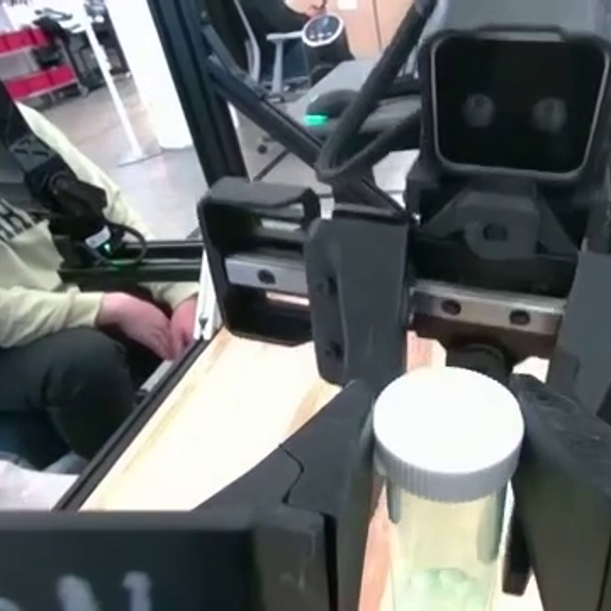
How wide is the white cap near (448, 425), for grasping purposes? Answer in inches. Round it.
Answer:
1 in
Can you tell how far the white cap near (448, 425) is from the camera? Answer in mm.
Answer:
92 mm
